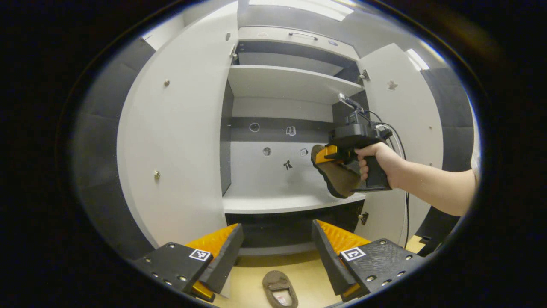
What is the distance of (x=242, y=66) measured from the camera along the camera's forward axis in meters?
0.302

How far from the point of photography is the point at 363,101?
37.2 cm

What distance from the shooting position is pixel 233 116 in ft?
1.615

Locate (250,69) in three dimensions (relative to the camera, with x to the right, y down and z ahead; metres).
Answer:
(-0.068, -0.279, 0.314)

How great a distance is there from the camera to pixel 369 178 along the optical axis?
200mm

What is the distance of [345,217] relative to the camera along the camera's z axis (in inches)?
17.93

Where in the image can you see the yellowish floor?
(248, 282)

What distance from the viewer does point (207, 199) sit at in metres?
0.216

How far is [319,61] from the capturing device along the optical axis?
15.94 inches

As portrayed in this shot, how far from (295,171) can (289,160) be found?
6.1 centimetres

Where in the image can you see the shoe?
(337,175)

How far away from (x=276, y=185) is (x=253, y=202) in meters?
0.193

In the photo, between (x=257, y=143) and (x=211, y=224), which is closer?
(x=211, y=224)

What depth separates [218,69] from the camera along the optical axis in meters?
0.214

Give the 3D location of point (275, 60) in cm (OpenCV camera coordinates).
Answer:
(0.3, -43.6, 41.9)

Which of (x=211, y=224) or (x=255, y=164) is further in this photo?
(x=255, y=164)

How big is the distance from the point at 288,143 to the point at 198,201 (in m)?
0.423

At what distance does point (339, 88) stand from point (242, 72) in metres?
0.338
